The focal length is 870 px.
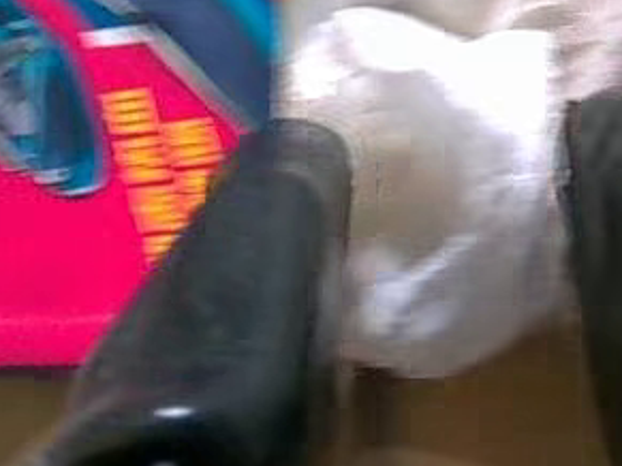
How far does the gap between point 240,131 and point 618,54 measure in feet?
0.157

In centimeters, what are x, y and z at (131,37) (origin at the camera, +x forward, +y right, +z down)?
(12.3, -2.4, -2.7)

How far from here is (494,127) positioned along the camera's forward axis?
102 mm

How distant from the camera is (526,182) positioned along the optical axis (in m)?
0.099

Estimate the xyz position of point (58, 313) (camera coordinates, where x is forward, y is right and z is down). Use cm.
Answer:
(12.9, -3.6, 1.2)

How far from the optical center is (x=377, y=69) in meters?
0.110

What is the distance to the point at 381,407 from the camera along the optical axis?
0.106m

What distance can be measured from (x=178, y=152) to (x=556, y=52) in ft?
0.168

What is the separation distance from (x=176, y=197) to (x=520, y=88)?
0.156ft

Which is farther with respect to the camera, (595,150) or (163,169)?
(163,169)

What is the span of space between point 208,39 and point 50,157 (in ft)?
0.098

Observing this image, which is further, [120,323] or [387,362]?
[387,362]

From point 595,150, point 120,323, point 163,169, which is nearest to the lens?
point 120,323

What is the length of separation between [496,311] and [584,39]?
0.033 metres

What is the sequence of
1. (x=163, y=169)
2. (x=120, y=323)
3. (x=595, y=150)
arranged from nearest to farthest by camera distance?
(x=120, y=323)
(x=595, y=150)
(x=163, y=169)

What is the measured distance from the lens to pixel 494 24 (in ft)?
0.338

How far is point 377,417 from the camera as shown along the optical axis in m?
0.107

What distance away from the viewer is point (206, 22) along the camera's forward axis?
0.385 ft

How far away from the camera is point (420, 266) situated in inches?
3.93

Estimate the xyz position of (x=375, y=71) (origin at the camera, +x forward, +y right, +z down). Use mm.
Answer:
(110, 8, -21)

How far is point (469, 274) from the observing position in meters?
0.097
